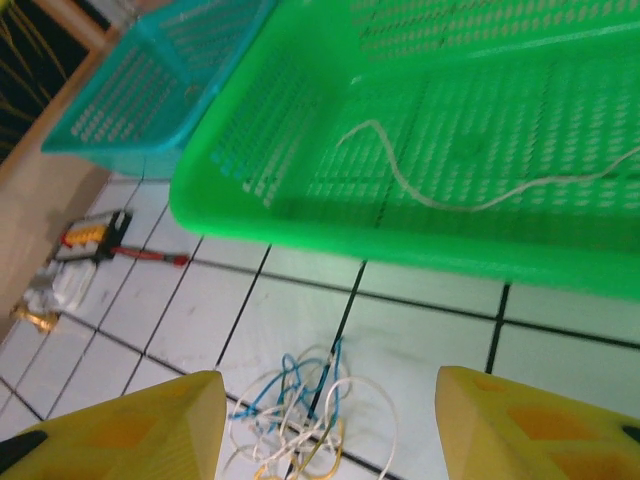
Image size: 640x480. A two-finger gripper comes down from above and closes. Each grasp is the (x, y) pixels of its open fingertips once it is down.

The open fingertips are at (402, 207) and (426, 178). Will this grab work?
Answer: Yes

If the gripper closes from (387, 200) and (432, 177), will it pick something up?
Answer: Yes

